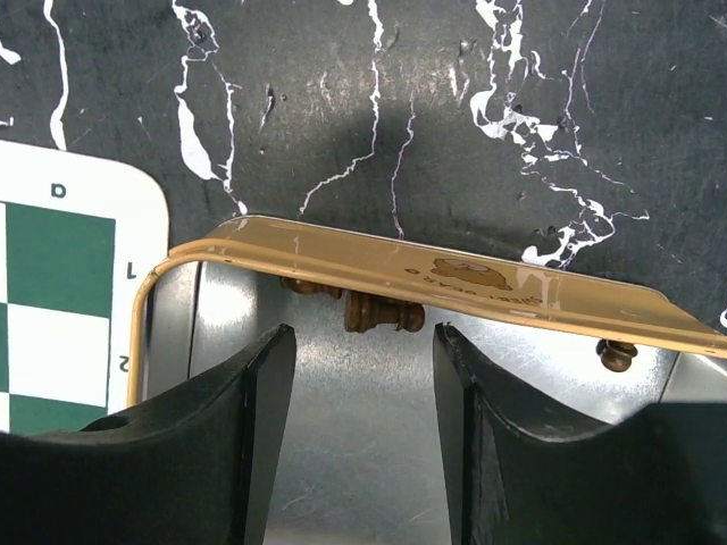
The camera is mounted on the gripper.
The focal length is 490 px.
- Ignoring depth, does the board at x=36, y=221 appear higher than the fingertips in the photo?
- Yes.
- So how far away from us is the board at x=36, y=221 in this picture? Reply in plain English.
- Depth: 16.8 centimeters.
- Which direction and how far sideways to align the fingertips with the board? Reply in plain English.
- That's 11.2 centimeters left.
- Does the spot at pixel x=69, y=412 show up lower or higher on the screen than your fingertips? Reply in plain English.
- In the shot, the spot at pixel x=69, y=412 appears lower than the fingertips.
